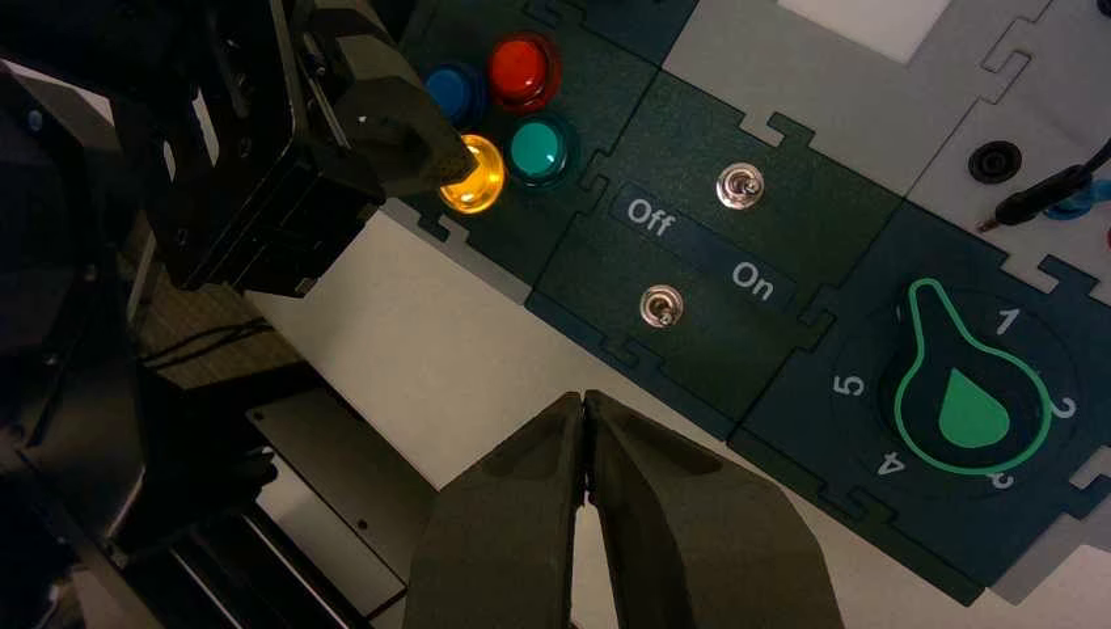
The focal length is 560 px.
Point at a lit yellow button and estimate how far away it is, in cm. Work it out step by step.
Position in the image: (480, 181)
Edges: (461, 214), (490, 142)
Size in pixels = sqrt((490 - 461)^2 + (214 - 142)^2) = 78 px
Real size: about 3.2 cm
Distance from the camera = focal length * real size / size in pixels = 560 * 3.2 / 78 = 23.0 cm
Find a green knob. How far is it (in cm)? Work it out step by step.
Position in the image: (967, 395)
Edges: (907, 442), (993, 347)
Size in pixels = sqrt((993 - 907)^2 + (442 - 347)^2) = 128 px
Real size: about 3.9 cm
Distance from the camera = focal length * real size / size in pixels = 560 * 3.9 / 128 = 17.1 cm
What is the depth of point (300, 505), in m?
0.482
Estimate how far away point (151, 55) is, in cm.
12.8
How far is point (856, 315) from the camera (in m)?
0.198
